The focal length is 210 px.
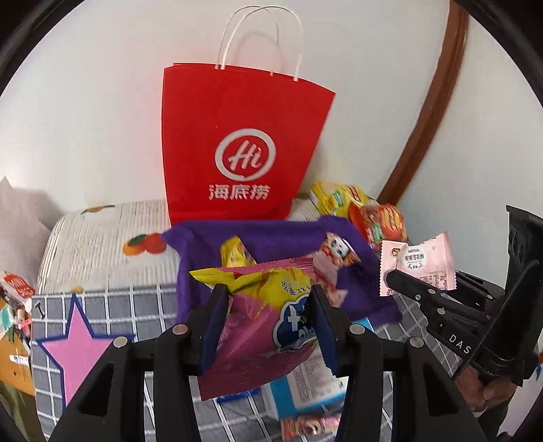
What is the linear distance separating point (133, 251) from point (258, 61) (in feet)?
1.28

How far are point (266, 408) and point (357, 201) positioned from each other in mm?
472

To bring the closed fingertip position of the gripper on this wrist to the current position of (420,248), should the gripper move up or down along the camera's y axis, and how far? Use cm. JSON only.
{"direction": "up", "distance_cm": 2.4}

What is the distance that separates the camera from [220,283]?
119mm

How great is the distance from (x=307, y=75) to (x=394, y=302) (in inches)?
17.62

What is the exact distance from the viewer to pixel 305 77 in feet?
1.02

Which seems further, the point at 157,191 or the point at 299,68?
the point at 157,191

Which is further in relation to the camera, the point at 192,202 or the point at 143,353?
the point at 192,202

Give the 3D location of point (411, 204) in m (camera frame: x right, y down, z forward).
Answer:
(0.512, -0.112, 0.605)

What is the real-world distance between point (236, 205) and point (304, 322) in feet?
0.88

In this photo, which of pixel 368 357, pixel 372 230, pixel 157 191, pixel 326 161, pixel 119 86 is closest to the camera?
pixel 368 357

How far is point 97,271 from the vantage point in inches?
9.90

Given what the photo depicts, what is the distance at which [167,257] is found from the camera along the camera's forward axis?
310 millimetres

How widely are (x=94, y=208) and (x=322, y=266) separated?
0.47 m

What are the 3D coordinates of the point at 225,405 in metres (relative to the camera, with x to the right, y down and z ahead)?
(-0.050, 0.203, 0.186)

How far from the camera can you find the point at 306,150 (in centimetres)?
29.6

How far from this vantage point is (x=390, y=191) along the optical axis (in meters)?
0.65

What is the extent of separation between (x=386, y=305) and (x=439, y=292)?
20.5 cm

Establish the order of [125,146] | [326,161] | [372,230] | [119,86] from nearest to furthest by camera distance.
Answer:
[119,86] → [125,146] → [372,230] → [326,161]

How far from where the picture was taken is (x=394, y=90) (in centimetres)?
37.1

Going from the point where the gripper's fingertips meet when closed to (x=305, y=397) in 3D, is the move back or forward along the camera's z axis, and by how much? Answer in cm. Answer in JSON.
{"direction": "forward", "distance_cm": 3.8}

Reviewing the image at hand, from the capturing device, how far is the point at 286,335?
0.310 ft

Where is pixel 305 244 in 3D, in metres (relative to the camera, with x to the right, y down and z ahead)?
(0.073, 0.015, 0.390)

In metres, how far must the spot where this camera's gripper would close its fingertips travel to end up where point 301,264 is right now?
0.03

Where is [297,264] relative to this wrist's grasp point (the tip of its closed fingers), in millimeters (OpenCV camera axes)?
(19, -17, 0)

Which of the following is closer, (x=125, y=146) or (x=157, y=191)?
(x=125, y=146)

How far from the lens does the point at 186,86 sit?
0.17m
